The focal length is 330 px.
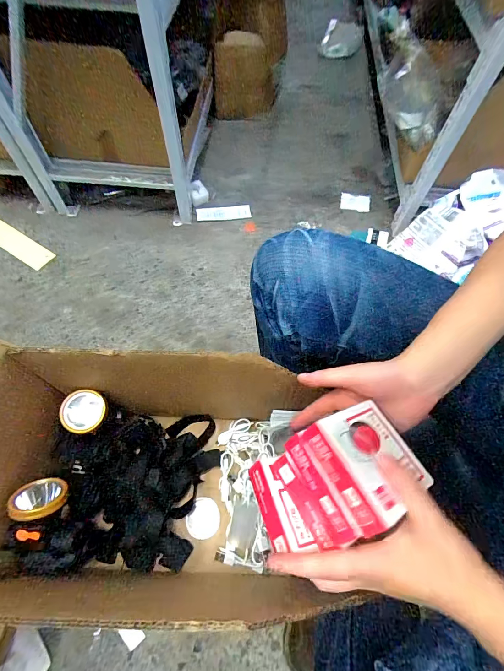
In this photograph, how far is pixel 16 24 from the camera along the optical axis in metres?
0.657

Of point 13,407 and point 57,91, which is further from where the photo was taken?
point 57,91

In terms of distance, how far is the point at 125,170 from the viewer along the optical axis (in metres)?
0.919

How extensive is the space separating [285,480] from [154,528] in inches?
9.40

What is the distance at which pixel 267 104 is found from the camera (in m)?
1.060

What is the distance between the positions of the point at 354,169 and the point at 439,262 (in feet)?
1.892

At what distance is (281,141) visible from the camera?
41.14 inches

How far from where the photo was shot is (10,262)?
94.0 cm

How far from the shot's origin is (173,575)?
0.408 m

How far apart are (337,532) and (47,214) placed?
46.70 inches

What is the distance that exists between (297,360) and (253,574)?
280mm

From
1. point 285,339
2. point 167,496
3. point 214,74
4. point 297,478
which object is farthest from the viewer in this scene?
point 214,74

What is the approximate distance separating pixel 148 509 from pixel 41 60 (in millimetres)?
982

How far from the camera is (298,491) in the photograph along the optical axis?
0.282 meters

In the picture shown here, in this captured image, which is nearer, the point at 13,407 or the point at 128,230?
the point at 13,407

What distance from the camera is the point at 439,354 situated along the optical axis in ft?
0.984

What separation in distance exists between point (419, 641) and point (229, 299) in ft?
2.396

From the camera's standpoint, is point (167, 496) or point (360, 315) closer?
point (360, 315)

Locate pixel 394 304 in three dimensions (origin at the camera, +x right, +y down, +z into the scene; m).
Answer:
(0.145, -0.032, 0.336)

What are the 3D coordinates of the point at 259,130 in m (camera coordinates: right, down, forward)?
(0.023, -0.660, 1.062)

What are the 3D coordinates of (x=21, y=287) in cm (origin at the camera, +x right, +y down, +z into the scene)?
(-61.2, -12.8, 87.7)

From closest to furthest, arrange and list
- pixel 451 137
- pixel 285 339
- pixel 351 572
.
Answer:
pixel 351 572
pixel 285 339
pixel 451 137

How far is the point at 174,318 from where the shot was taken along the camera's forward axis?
2.781ft
